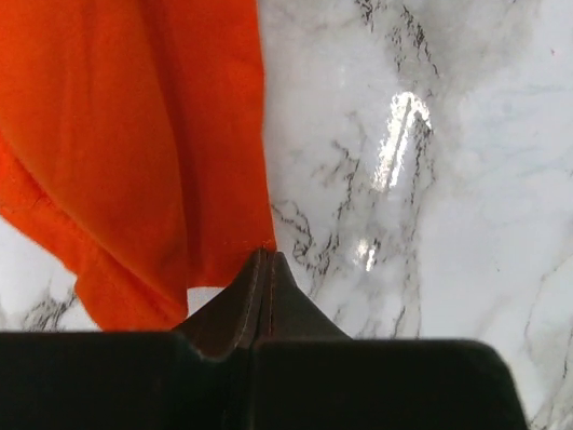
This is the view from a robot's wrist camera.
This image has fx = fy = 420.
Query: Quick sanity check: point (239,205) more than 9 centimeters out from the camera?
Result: yes
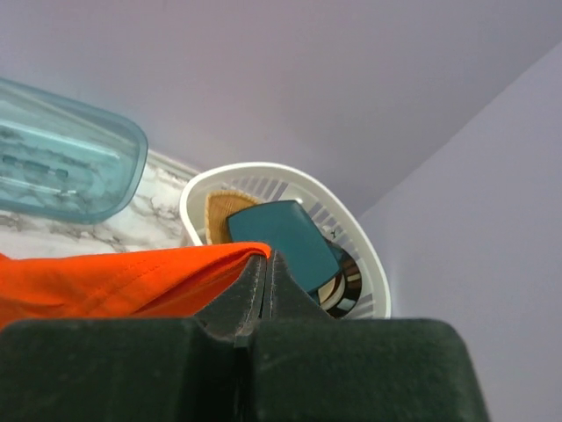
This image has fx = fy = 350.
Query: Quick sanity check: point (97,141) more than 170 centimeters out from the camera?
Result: no
